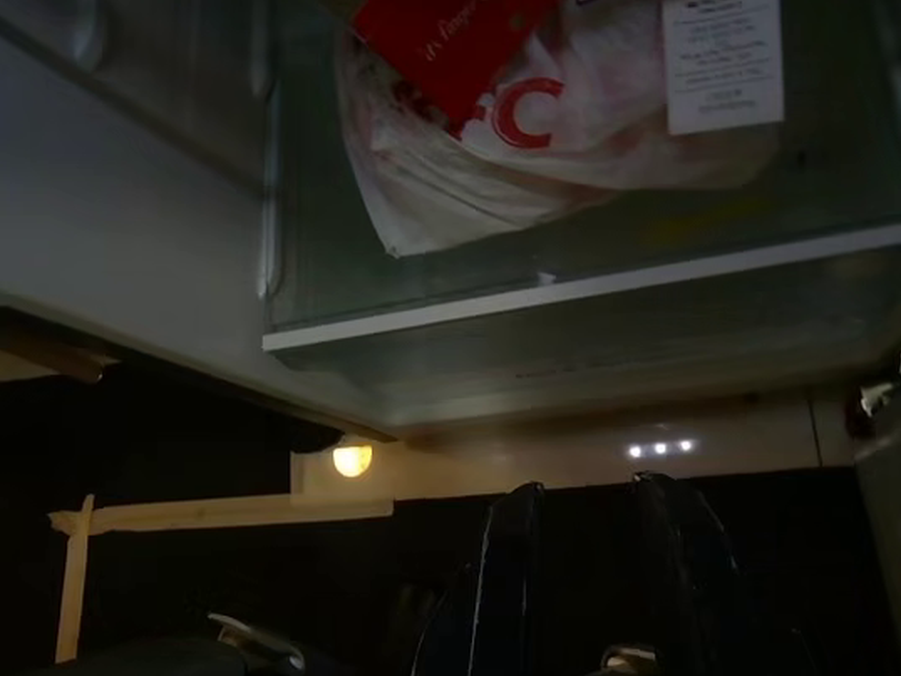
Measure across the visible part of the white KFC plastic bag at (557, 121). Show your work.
True span ≈ 7.1 cm
Endpoints: (539, 29), (575, 209)
Span in the image = √((575 − 539)² + (209 − 29)²) = 184 px
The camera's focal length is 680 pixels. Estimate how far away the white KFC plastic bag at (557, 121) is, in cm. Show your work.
Depth = focal length × true span ÷ span in the image = 680 × 7.1 ÷ 184 = 26.2 cm
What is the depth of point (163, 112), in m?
0.30
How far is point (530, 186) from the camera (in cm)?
27.6
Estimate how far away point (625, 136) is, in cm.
25.0
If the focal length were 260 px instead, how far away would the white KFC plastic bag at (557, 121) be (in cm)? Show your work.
Depth = focal length × true span ÷ span in the image = 260 × 7.1 ÷ 184 = 10.0 cm
